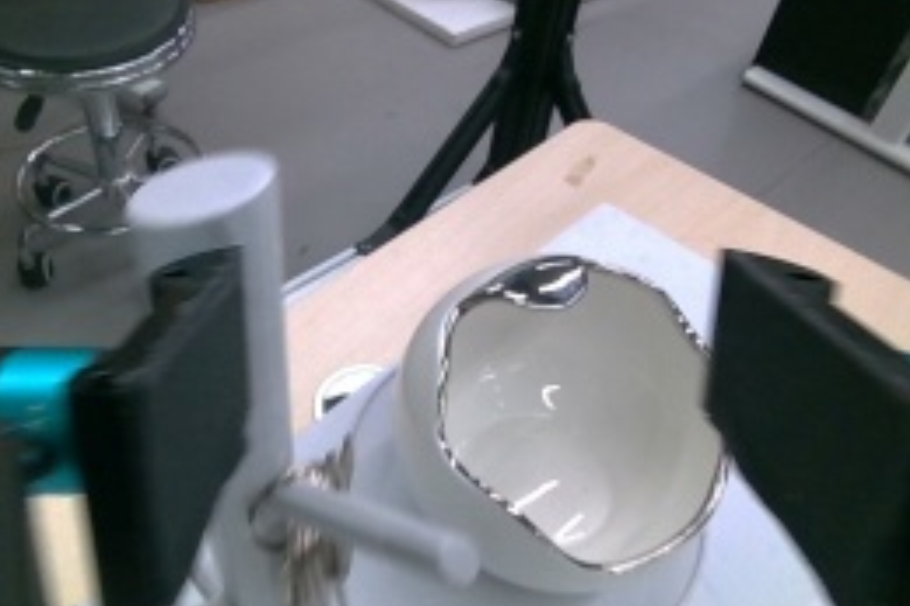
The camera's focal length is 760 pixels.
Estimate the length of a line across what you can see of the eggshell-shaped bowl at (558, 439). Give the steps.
True size ≈ 12.2 cm
Opposite edges: (527, 259), (586, 590)
Size in the image = √((586 − 527)² + (590 − 259)²) = 336 px
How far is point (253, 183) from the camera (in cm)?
10.0
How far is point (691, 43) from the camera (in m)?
2.099
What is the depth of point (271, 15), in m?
2.032
